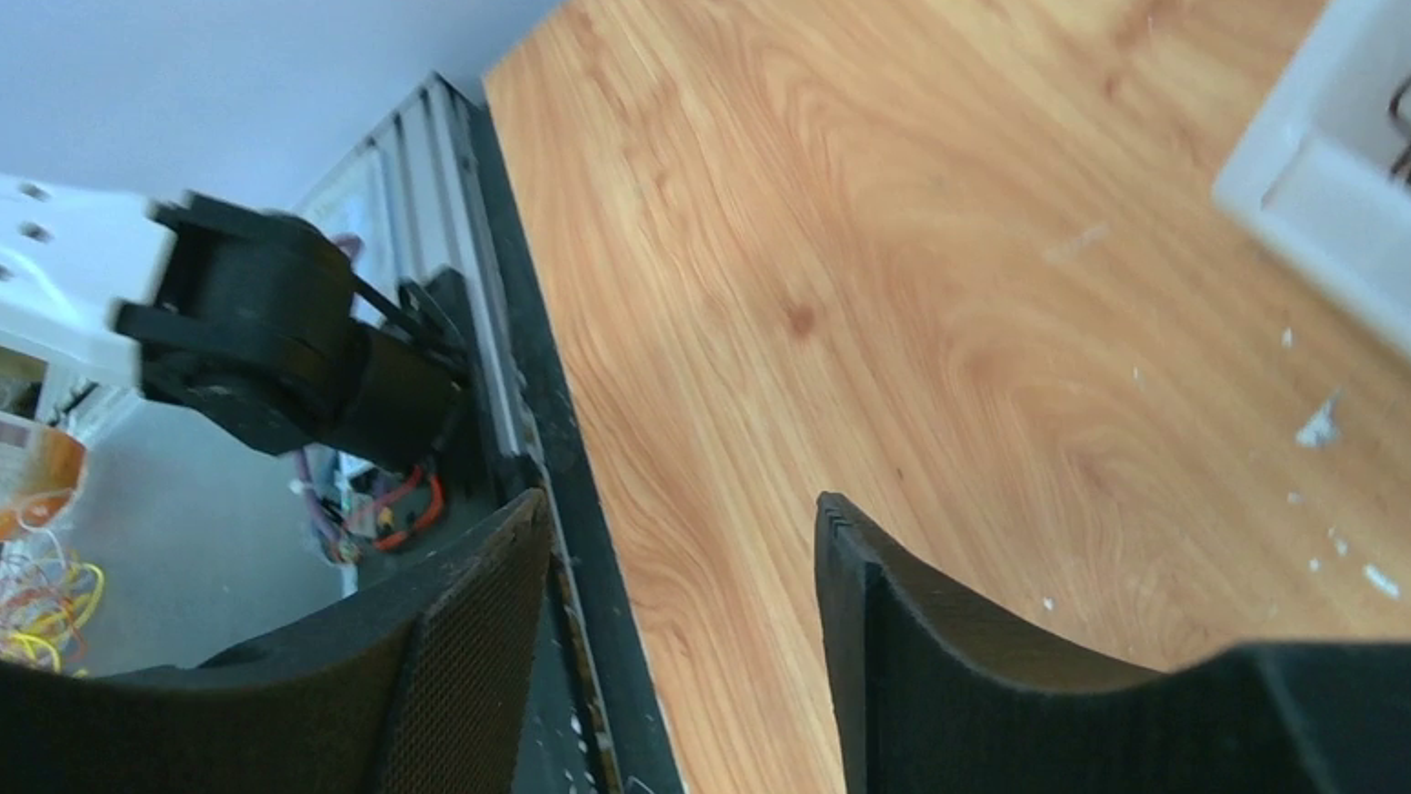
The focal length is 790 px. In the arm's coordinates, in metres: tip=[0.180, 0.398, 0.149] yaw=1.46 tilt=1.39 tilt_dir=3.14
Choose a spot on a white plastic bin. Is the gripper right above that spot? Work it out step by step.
White plastic bin: at (1386, 241)
Spot straight below the gripper: (911, 640)
Gap right in the picture ≈ 0.140 m
Gap up in the picture ≈ 0.069 m
Picture right, in the arm's axes = (cos(yaw), sin(yaw)) = (cos(1.46), sin(1.46)) = (0.111, 0.994)
Picture up, in the arm's axes = (-sin(yaw), cos(yaw)) = (-0.994, 0.111)
Move = gap right × picture right + gap up × picture up = 0.140 × (0.111, 0.994) + 0.069 × (-0.994, 0.111) = (-0.053, 0.147) m
New position = tip + move = (0.180, 0.398) + (-0.053, 0.147) = (0.127, 0.545) m
Distance to move = √((-0.053)² + 0.147²) = 0.156 m
Lined up (within 0.02 m)? 0.156 ≥ 0.02, so no
